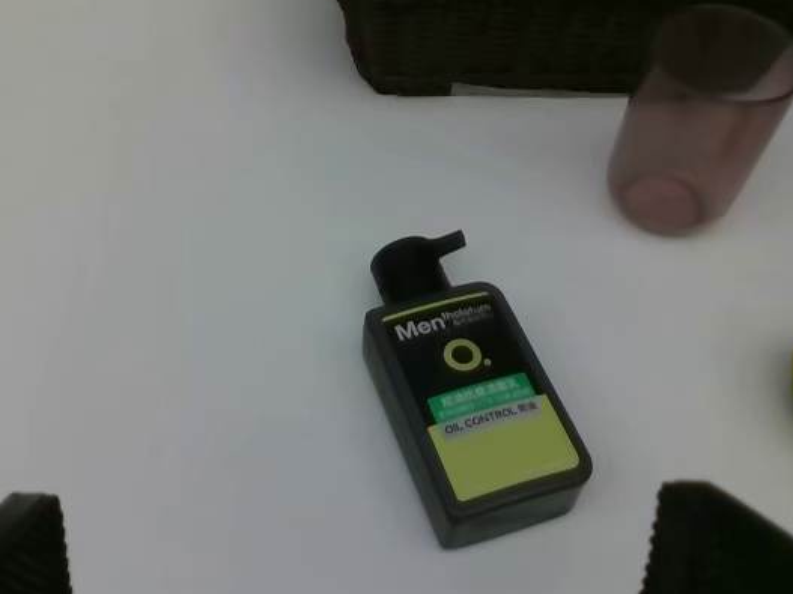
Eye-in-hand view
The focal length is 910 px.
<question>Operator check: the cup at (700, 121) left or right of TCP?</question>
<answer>right</answer>
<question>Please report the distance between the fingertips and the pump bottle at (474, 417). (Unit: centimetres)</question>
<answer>25.8 centimetres</answer>
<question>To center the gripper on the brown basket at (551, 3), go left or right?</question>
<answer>right</answer>
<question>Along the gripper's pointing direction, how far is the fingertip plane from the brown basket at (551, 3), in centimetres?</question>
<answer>39.3 centimetres</answer>
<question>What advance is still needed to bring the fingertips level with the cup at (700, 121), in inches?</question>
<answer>11.8 inches</answer>
